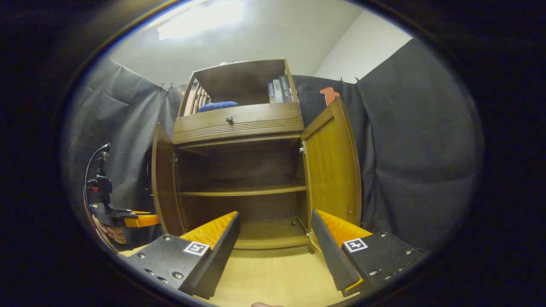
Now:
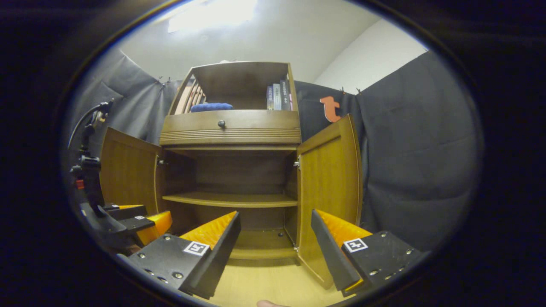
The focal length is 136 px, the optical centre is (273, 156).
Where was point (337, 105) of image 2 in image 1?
[337, 95]
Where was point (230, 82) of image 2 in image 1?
[231, 81]
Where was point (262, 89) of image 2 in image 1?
[263, 86]
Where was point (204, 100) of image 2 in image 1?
[210, 101]
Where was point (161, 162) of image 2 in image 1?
[176, 160]
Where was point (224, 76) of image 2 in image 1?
[225, 77]
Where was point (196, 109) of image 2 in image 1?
[204, 109]
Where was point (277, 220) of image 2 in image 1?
[289, 209]
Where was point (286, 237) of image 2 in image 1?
[298, 226]
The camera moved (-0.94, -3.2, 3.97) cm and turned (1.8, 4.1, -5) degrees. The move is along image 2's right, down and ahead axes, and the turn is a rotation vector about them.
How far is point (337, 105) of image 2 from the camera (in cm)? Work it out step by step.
In image 1: (337, 95)
Lens distortion: too large to triangulate
Depth ≈ 102.5 cm
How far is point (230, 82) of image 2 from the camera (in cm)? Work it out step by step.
In image 1: (231, 81)
Lens distortion: too large to triangulate
Depth ≈ 71.7 cm
